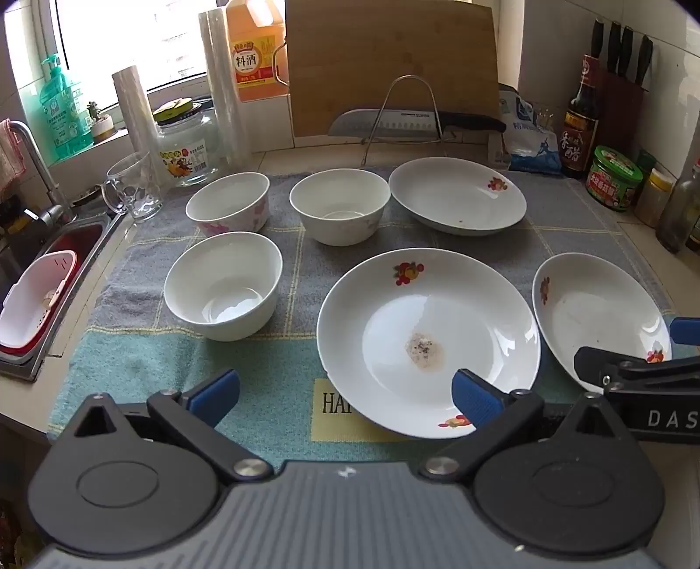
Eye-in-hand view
Question: What's the distance to the sink from the camera position? [metres]
Answer: 0.474 metres

Question: Estimate depth: the point at 85,370. [metres]
Answer: 0.267 metres

Question: Where in the image do you see the cutting board, and how far from the camera (in metres)?
Answer: 390,66, 0.430 metres

